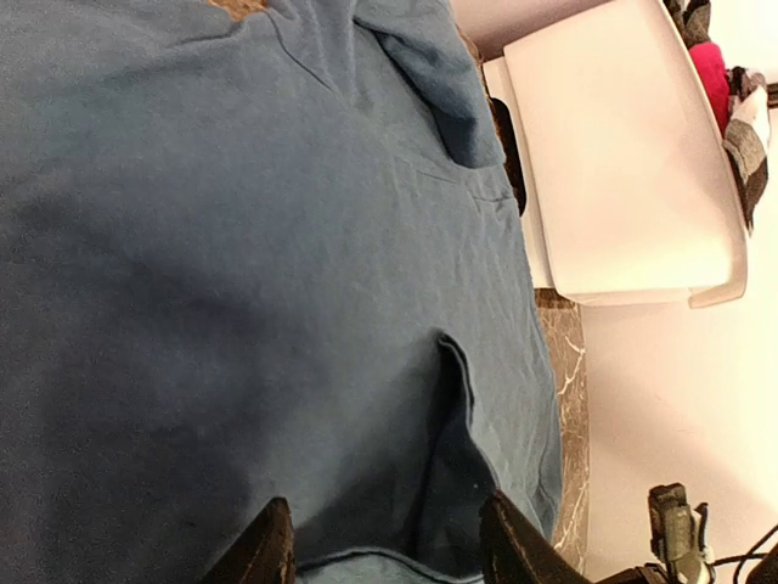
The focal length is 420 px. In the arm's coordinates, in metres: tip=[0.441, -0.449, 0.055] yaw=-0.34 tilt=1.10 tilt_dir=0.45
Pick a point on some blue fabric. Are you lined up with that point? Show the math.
Blue fabric: pixel (265, 286)
Where the gripper would land, going straight down: (296, 496)
Error right in the image ≈ -0.015 m
Error up in the image ≈ 0.060 m
Image right, in the arm's axes = (cos(yaw), sin(yaw)) = (cos(-0.34), sin(-0.34)) = (0.943, -0.333)
Image up, in the arm's axes = (-sin(yaw), cos(yaw)) = (0.333, 0.943)
Move = error right · image right + error up · image up = -0.015 · (0.943, -0.333) + 0.060 · (0.333, 0.943) = (0.006, 0.062) m
Goal = tip + move = (0.441, -0.449) + (0.006, 0.062) = (0.447, -0.387) m
Distance to move = √(0.006² + 0.062²) = 0.062 m
Lined up (within 0.02 m)? 0.062 ≥ 0.02, so no
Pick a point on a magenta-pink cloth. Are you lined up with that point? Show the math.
Magenta-pink cloth: pixel (706, 55)
Where the gripper would land, going straight down: (296, 496)
Error right in the image ≈ 0.185 m
Error up in the image ≈ 0.249 m
Image right, in the arm's axes = (cos(yaw), sin(yaw)) = (cos(-0.34), sin(-0.34)) = (0.943, -0.333)
Image up, in the arm's axes = (-sin(yaw), cos(yaw)) = (0.333, 0.943)
Move = error right · image right + error up · image up = 0.185 · (0.943, -0.333) + 0.249 · (0.333, 0.943) = (0.257, 0.173) m
Goal = tip + move = (0.441, -0.449) + (0.257, 0.173) = (0.698, -0.276) m
Distance to move = √(0.257² + 0.173²) = 0.310 m
Lined up (within 0.02 m)? 0.310 ≥ 0.02, so no
